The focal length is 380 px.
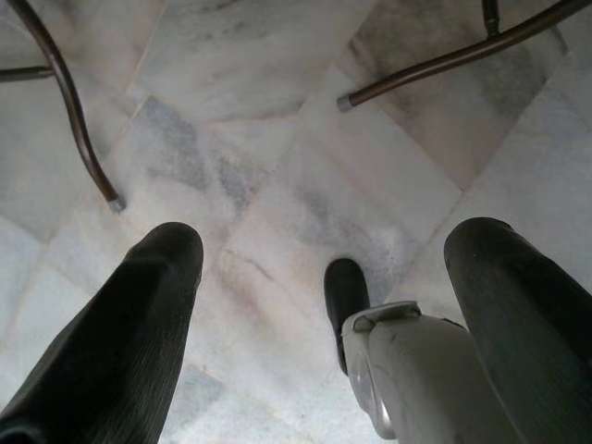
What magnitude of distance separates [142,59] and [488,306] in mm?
709

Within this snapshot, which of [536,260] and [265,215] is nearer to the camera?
[536,260]

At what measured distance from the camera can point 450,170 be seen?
2.016ft

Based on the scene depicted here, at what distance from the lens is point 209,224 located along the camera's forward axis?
627mm

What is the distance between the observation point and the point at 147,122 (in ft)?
2.092

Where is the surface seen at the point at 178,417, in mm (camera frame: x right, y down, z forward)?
(-203, 331, 619)

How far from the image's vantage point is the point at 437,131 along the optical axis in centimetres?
61.7

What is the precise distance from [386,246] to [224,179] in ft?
0.959

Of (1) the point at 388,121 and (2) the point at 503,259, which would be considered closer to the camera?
(2) the point at 503,259

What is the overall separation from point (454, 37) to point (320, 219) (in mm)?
381

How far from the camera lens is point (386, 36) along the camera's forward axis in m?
0.624

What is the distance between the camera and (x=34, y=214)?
0.642 metres

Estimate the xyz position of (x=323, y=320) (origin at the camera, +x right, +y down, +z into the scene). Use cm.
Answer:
(4.0, 16.5, 61.3)

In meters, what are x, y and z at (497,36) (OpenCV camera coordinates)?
(0.254, -0.235, 0.471)

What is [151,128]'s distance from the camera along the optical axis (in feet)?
2.089

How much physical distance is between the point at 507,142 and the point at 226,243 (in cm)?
49.8

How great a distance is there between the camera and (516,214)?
610mm

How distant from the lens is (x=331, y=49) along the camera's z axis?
0.628 meters

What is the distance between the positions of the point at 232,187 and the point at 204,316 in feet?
0.729

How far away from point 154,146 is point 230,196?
0.158 metres
